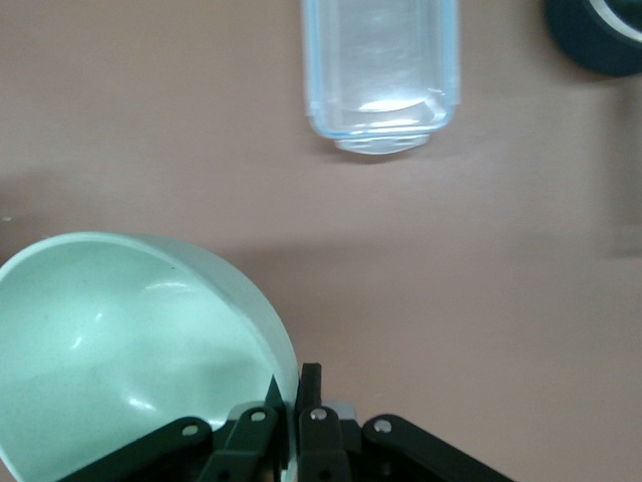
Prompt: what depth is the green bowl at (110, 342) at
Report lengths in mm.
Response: It's roughly 182mm from the lens.

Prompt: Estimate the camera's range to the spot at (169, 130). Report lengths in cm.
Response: Maybe 45.3cm.

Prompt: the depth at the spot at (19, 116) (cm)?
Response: Approximately 47.6cm.

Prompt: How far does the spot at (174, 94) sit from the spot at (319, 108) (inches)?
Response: The distance is about 7.2in.

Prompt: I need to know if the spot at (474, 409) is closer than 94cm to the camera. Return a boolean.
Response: true

